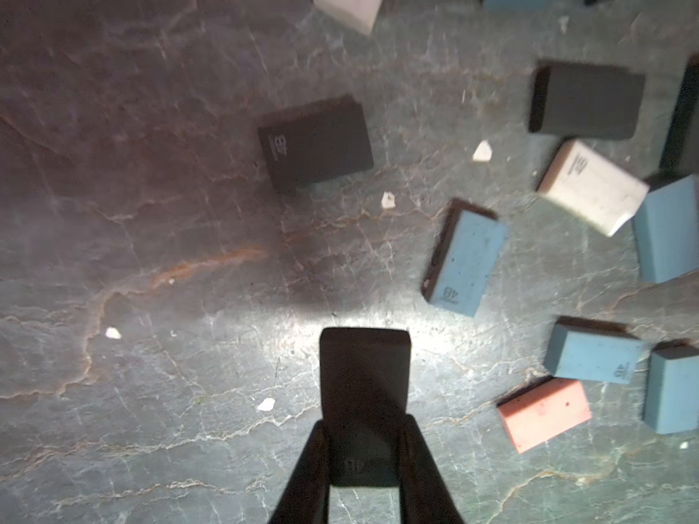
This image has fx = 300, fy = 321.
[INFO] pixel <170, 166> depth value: 134 millimeters.
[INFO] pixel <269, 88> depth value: 128 millimeters.
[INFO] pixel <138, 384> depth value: 154 millimeters.
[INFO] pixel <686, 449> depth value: 177 millimeters.
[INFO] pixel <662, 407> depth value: 158 millimeters.
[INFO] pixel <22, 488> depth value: 164 millimeters.
